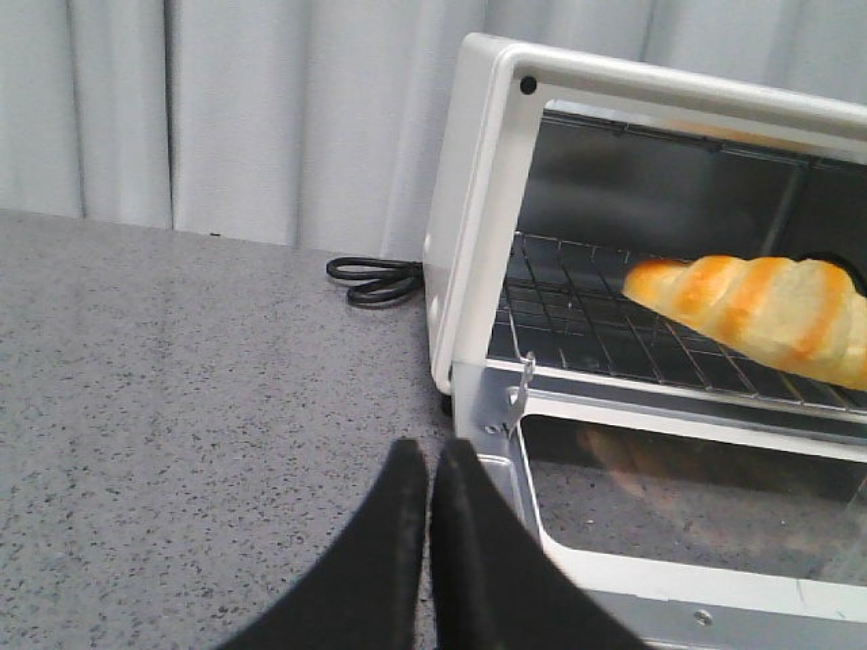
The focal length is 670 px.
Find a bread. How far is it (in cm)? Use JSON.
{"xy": [793, 314], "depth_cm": 32.5}
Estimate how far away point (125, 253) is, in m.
0.54
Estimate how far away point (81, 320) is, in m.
0.43
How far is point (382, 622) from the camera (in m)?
0.06
